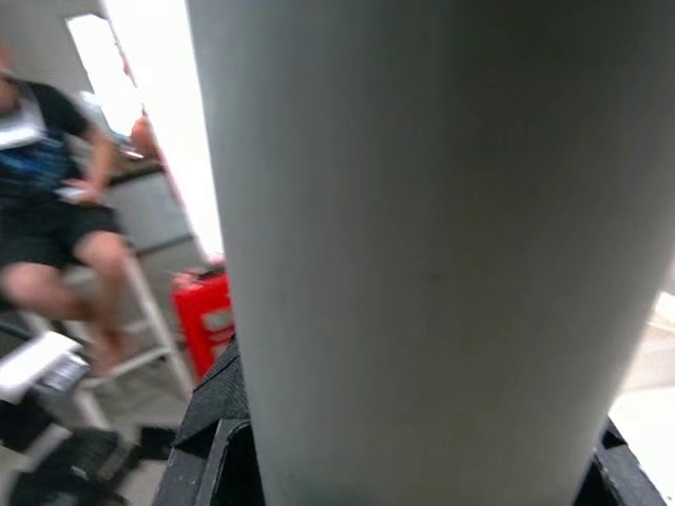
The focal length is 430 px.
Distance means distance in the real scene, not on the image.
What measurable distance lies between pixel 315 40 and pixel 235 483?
59mm

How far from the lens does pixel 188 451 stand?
0.208 ft

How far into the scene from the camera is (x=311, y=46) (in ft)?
0.130

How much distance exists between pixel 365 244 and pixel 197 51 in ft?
0.095

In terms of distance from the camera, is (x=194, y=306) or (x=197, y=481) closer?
(x=197, y=481)

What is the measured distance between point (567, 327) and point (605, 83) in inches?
1.00

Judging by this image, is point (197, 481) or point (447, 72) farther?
point (197, 481)

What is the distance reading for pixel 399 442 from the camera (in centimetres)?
5.6

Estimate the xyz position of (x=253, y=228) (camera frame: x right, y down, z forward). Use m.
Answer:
(-0.010, -0.002, 0.050)

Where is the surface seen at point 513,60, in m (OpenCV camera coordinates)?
(0.015, -0.016, 0.037)

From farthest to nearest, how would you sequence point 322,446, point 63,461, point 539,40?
point 63,461 → point 322,446 → point 539,40

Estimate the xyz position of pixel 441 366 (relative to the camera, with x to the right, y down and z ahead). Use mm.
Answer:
(12, 14, 49)

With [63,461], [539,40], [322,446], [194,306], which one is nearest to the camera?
[539,40]

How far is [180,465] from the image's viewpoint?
2.43 inches

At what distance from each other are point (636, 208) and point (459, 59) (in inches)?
0.95

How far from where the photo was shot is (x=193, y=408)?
71 millimetres

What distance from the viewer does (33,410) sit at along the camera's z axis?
22.8 centimetres

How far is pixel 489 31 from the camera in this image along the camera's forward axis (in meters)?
0.036

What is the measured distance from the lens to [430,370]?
5.0 cm

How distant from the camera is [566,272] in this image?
4.4 centimetres

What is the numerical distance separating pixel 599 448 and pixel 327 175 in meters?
0.060

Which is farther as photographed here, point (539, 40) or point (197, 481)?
point (197, 481)
